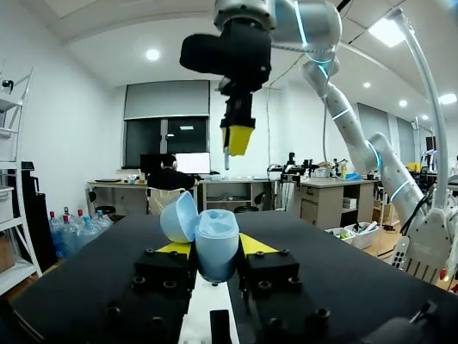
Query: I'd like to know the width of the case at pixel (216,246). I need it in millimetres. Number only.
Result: 25
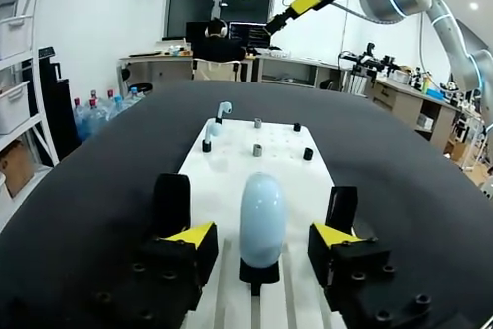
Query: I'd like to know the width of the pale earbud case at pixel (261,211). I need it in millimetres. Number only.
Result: 23
